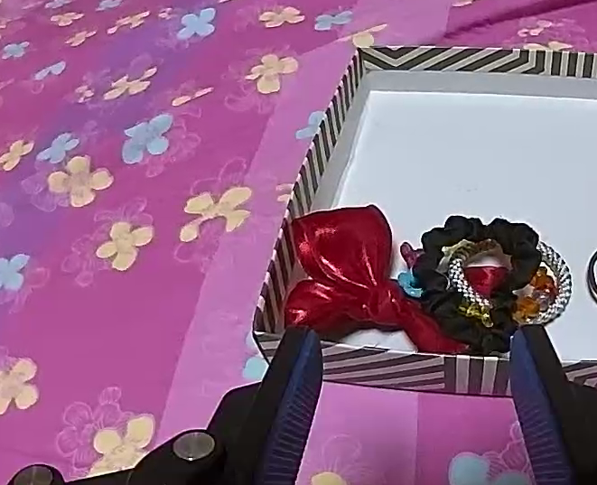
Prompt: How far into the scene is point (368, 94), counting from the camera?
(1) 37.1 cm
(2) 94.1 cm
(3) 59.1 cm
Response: (1) 37.1 cm

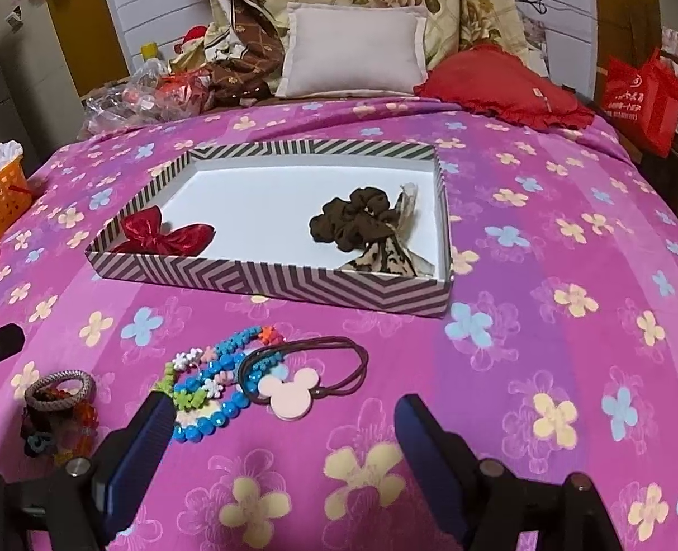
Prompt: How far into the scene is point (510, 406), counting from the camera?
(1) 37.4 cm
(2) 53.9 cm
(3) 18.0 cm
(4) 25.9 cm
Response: (3) 18.0 cm

